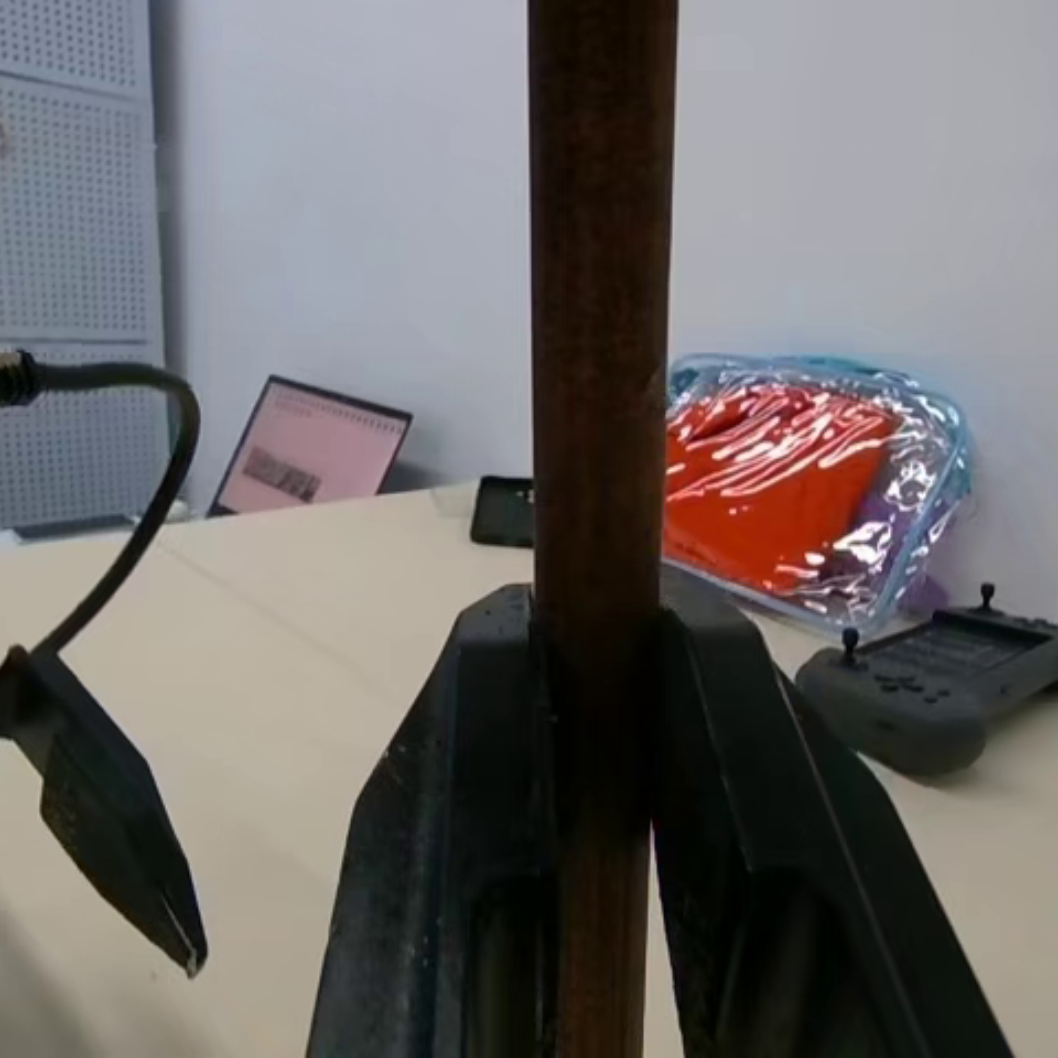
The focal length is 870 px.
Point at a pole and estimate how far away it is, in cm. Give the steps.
Location: (600, 441)
Edges: (536, 529), (660, 529)
Apparent size = 660 - 536 = 124 px
Physical size ≈ 1.1 cm
Depth = focal length × physical size / apparent size = 870 × 1.1 / 124 = 7.7 cm
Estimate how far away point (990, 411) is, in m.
0.589
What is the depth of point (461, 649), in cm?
7.8
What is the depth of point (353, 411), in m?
1.061
